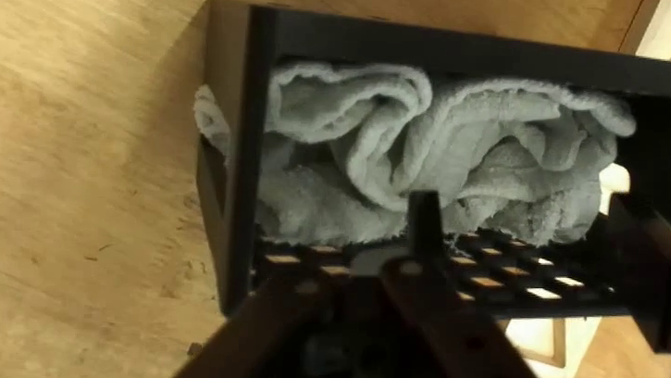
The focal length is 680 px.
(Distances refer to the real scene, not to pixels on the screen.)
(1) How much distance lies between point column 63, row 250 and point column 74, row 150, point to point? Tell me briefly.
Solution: approx 0.042 m
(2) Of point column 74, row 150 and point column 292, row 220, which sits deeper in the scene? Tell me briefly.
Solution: Point column 74, row 150 is farther.
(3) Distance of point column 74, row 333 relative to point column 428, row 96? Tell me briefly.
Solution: It's about 0.193 m.
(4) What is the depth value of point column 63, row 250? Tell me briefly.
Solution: I'd estimate 0.292 m.
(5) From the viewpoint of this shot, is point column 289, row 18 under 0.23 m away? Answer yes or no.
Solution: yes
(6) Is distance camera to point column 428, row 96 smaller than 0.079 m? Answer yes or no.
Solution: no
